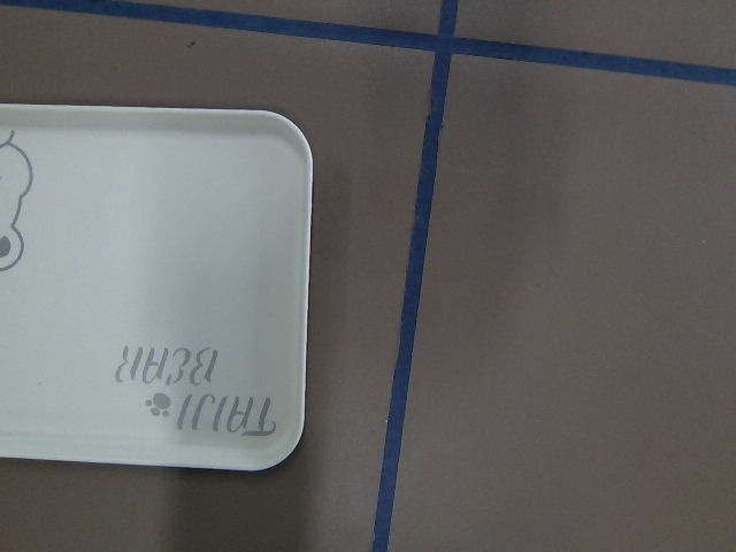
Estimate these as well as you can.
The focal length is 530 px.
Report the depth value at pixel x=251, y=258. Report lengths in centimetres. No need to be exact. 34 cm.
In this picture, how far from the camera is pixel x=132, y=192 in centimetres? No need to be exact. 34 cm.
Along the viewing direction, how far away is pixel x=546, y=527 in centimetres? No need to be exact. 34 cm.
What's the depth of pixel x=385, y=366 in this frame in centimetres? No need to be exact. 34 cm.
How far back from the lens is pixel x=419, y=43 in centimetres? No need to be exact. 33 cm.
